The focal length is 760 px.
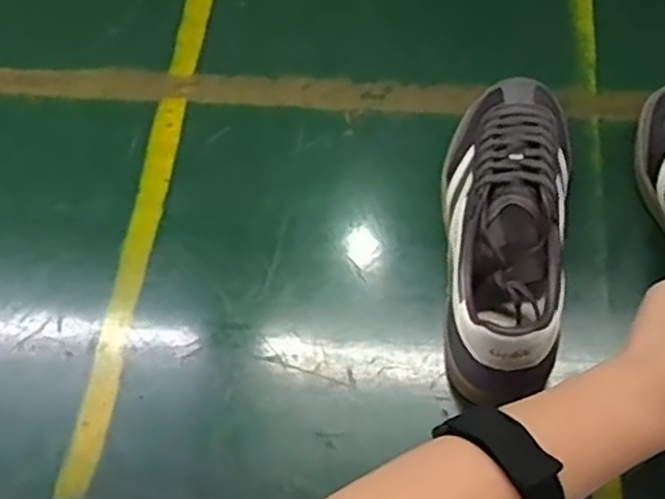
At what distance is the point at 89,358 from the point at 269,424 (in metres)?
0.14

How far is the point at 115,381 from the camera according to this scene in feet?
1.81

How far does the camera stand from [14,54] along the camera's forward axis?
0.76 metres

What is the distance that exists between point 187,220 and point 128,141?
9.0cm

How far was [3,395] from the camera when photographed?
56.3 cm

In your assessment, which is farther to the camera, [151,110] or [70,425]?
[151,110]

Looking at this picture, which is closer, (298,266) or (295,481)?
(295,481)

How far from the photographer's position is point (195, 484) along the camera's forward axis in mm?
508

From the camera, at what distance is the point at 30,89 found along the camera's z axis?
0.68m

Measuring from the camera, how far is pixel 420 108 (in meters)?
0.63

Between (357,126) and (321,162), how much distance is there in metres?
0.04

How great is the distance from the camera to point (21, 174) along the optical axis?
0.64m

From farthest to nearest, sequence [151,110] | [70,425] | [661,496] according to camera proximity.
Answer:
[151,110]
[70,425]
[661,496]

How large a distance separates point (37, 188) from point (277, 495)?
31.6 cm

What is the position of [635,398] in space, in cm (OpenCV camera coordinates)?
(15.5, 7.6, 37.2)

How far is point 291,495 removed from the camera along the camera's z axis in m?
0.50

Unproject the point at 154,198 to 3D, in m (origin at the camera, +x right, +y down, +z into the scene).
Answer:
(-0.139, -0.041, 0.629)

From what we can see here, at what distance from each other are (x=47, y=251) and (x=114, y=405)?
0.14m

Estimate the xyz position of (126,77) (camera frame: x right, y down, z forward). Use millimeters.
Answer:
(-173, -147, 684)

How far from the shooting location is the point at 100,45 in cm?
73.7

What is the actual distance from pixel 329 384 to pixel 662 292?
241 mm

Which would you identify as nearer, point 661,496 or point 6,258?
point 661,496

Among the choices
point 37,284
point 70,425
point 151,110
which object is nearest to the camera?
point 70,425
